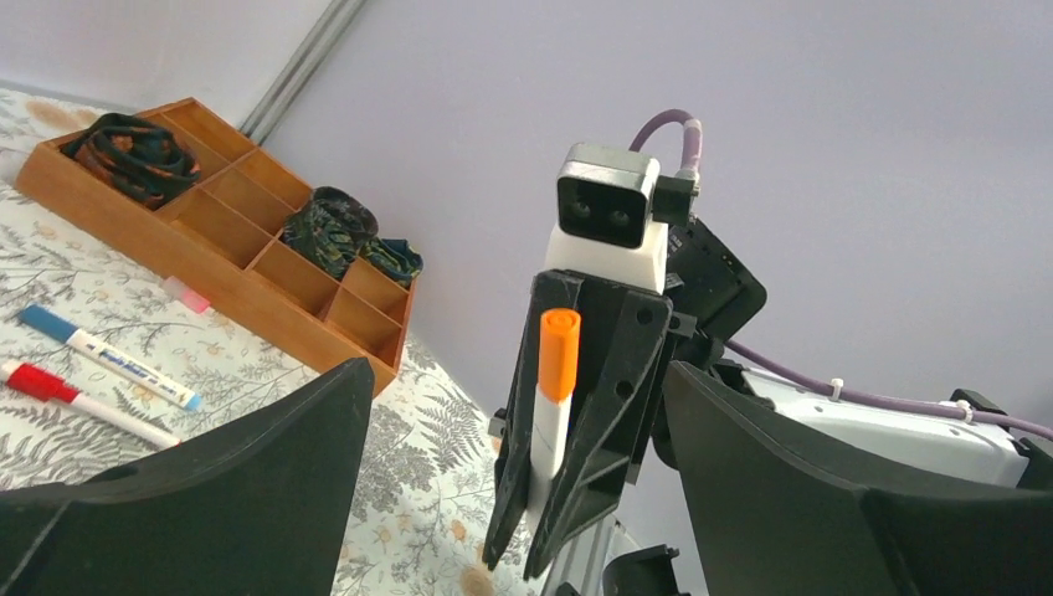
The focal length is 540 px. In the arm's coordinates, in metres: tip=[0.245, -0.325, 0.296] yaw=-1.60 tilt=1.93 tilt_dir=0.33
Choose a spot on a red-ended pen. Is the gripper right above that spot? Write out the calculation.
Red-ended pen: pixel (24, 378)
Where the gripper would land: below the picture
Offset right in the picture ~ -0.159 m
Offset up in the picture ~ 0.151 m
Picture right, in the arm's axes = (cos(yaw), sin(yaw)) = (cos(-1.60), sin(-1.60)) = (-0.029, -1.000)
Picture up, in the arm's axes = (-sin(yaw), cos(yaw)) = (1.000, -0.029)
Move = offset right * picture right + offset up * picture up = -0.159 * (-0.029, -1.000) + 0.151 * (1.000, -0.029) = (0.156, 0.155) m
Target = tip + move = (0.245, -0.325) + (0.156, 0.155) = (0.401, -0.170) m
Length of the move = sqrt(0.156**2 + 0.155**2) = 0.220 m
Lined up (within 0.02 m)? 0.220 >= 0.02, so no
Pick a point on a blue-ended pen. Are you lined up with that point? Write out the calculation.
Blue-ended pen: pixel (37, 317)
Where the gripper would land: below the picture
Offset right in the picture ~ -0.192 m
Offset up in the picture ~ 0.197 m
Picture right, in the arm's axes = (cos(yaw), sin(yaw)) = (cos(-1.60), sin(-1.60)) = (-0.029, -1.000)
Picture up, in the arm's axes = (-sin(yaw), cos(yaw)) = (1.000, -0.029)
Move = offset right * picture right + offset up * picture up = -0.192 * (-0.029, -1.000) + 0.197 * (1.000, -0.029) = (0.203, 0.186) m
Target = tip + move = (0.245, -0.325) + (0.203, 0.186) = (0.448, -0.139) m
Length of the move = sqrt(0.203**2 + 0.186**2) = 0.275 m
Lined up (within 0.02 m)? 0.275 >= 0.02, so no
